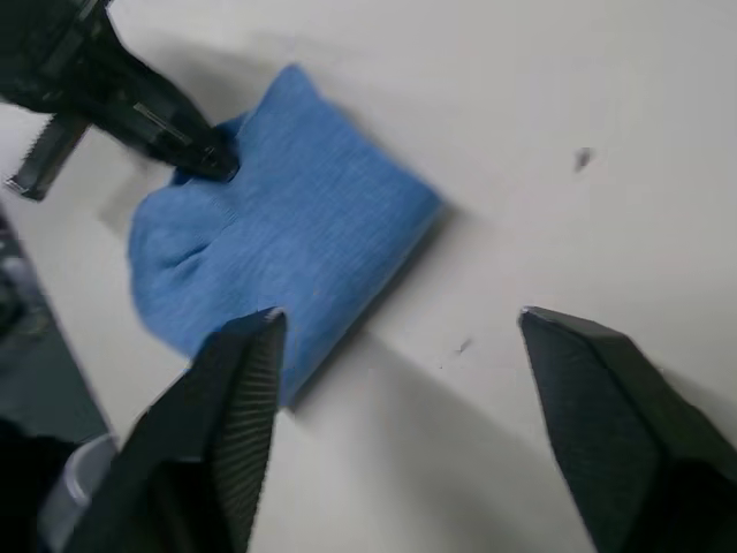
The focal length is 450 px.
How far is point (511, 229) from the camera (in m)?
0.125
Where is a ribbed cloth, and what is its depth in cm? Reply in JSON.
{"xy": [320, 218], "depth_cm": 14.4}
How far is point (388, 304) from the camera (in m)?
0.132
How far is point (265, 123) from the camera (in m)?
0.171
